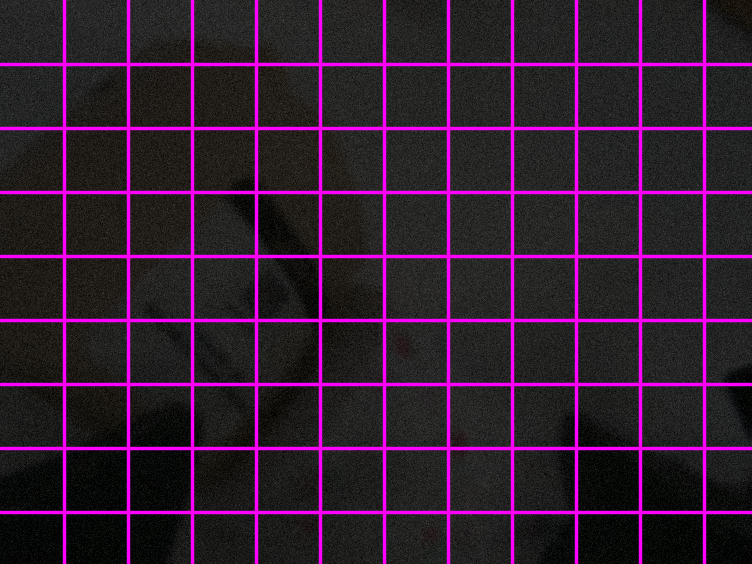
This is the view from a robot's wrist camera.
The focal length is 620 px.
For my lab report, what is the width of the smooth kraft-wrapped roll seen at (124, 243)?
11.6 centimetres, roughly.
